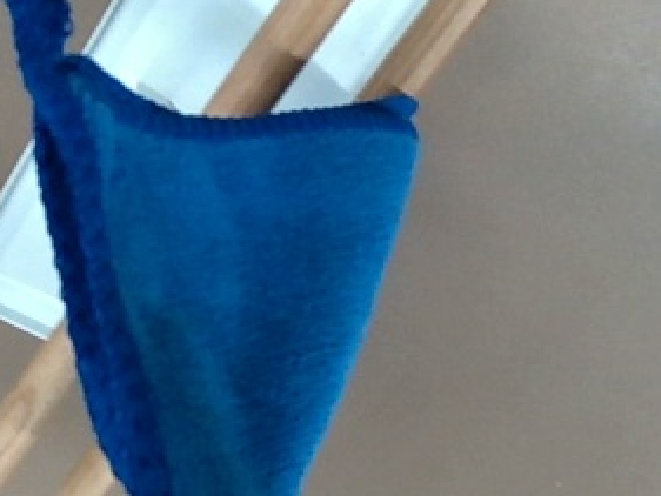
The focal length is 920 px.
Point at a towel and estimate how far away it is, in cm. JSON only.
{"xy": [224, 245], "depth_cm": 12.7}
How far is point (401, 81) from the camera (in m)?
0.268
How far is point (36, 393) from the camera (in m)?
0.282
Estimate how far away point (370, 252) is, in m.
0.136
